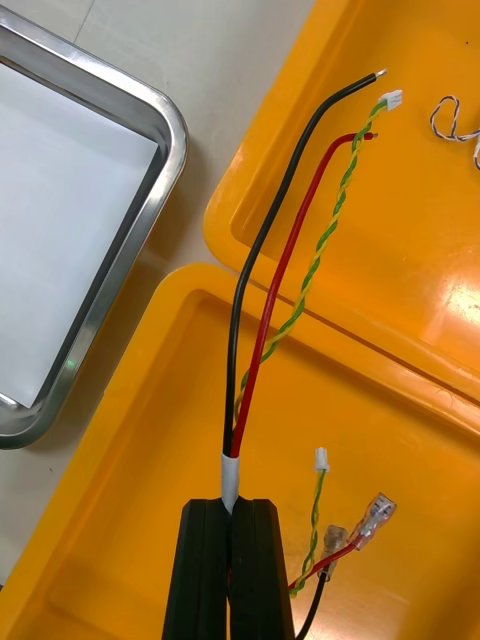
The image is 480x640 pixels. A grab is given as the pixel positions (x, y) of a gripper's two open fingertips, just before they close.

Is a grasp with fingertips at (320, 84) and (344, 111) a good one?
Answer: No

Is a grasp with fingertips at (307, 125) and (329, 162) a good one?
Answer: No

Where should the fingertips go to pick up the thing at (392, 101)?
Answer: [[342, 112], [376, 150]]

